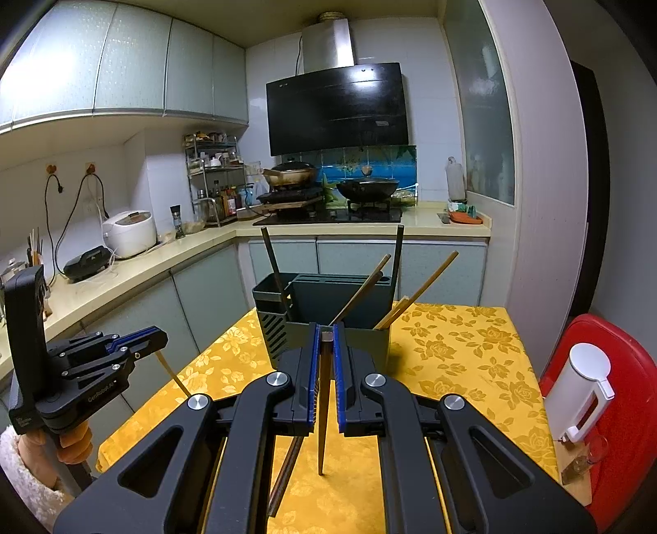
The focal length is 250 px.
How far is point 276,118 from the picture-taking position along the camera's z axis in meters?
1.354

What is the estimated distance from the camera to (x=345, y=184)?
3.764 feet

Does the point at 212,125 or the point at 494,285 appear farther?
the point at 212,125

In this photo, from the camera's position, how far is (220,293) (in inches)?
45.45

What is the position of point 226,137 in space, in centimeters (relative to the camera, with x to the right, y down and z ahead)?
(-67.5, -88.9, 144.5)

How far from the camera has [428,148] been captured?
4.247 feet

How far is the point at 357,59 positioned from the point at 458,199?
1087 millimetres

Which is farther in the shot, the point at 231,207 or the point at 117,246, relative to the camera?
the point at 231,207

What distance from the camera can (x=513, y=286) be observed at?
2.173ft

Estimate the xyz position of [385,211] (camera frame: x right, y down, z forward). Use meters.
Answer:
(0.306, -0.300, 1.263)

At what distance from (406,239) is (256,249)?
0.717 meters

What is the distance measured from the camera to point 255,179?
1.687 metres

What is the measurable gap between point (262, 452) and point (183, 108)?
1489 millimetres

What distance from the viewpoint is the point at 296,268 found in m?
1.196

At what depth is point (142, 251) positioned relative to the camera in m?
0.980

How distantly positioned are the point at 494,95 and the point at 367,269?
2.983 feet

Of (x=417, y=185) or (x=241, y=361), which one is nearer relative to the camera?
(x=241, y=361)

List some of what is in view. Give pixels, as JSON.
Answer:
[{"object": "red chair", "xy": [624, 411]}, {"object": "white kettle", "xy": [583, 390]}, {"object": "dark brown chopstick", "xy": [323, 411]}]
